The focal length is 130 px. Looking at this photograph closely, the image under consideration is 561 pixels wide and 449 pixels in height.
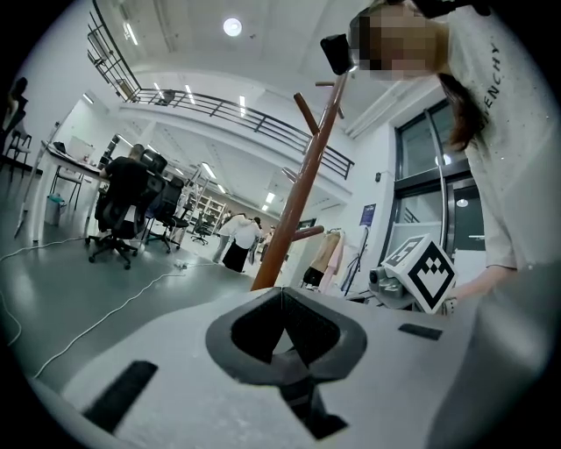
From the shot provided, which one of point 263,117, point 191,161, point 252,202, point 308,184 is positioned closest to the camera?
point 308,184

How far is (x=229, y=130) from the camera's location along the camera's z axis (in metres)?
2.529

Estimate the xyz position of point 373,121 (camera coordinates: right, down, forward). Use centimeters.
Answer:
(252.1, -280.0, 262.9)

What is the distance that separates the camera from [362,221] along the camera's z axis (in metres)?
2.350

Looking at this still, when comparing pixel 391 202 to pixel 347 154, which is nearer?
pixel 391 202

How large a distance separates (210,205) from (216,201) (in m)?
0.334

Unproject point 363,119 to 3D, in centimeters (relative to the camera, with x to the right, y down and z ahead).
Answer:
(230.3, -293.5, 279.4)

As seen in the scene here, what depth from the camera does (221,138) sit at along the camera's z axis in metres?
2.560

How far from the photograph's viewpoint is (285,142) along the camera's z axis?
2.935m

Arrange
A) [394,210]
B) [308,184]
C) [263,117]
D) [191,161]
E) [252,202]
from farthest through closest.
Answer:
[252,202], [191,161], [263,117], [394,210], [308,184]

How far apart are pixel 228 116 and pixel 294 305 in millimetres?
4095

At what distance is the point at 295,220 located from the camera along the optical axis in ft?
0.848

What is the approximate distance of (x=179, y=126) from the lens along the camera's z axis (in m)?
2.368

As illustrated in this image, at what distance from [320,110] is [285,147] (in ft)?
6.659

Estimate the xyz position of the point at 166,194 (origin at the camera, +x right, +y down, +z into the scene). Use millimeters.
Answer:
(-1959, -504, 1805)

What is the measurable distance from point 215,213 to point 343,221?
492.1cm

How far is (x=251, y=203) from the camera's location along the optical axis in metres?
5.870

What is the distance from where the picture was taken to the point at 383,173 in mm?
2184

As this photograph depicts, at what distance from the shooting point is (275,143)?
2.783 m

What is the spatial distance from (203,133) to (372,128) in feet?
14.620

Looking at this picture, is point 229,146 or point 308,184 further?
point 229,146

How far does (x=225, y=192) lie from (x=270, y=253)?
600.5cm

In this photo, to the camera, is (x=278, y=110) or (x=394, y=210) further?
(x=278, y=110)
